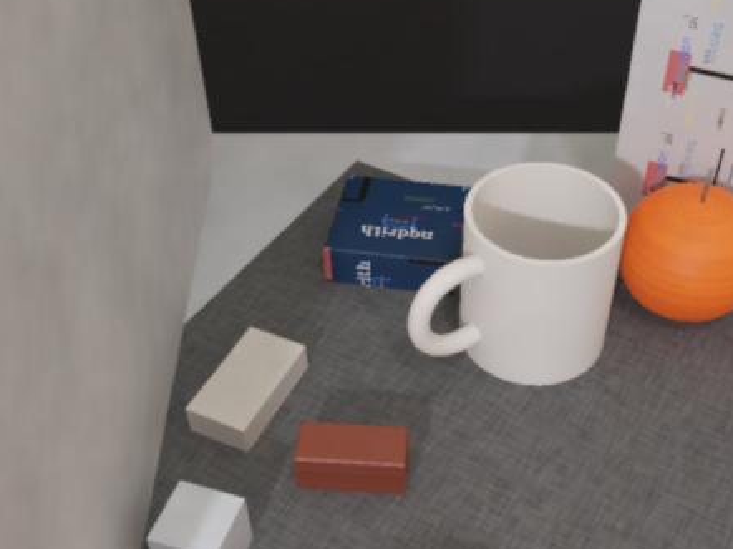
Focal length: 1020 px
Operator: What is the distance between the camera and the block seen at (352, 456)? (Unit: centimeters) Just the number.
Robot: 43.2
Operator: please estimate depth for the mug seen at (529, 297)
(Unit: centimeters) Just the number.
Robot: 44.7
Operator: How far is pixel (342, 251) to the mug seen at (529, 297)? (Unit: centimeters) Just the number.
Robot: 11.7
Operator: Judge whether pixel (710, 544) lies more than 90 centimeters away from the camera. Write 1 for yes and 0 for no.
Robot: 0
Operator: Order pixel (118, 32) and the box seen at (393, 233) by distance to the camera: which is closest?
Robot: pixel (118, 32)
